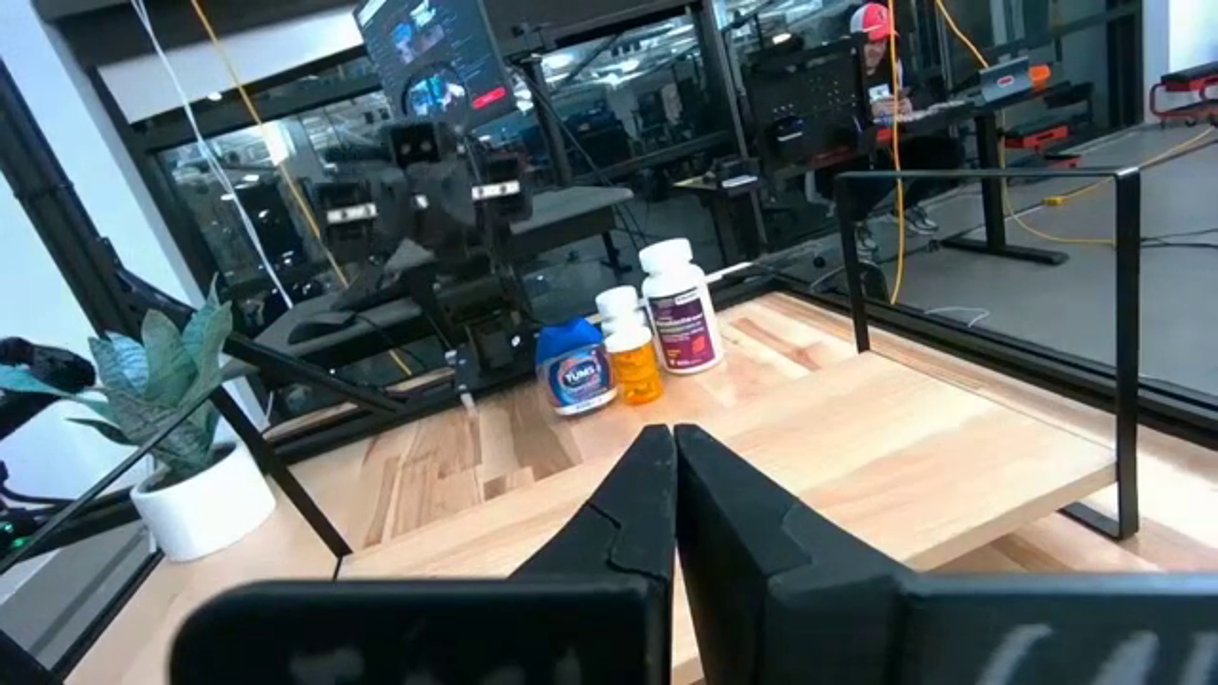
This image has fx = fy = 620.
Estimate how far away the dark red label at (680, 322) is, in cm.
63.7
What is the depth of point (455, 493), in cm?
52.1
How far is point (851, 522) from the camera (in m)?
0.290
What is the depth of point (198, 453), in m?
0.555
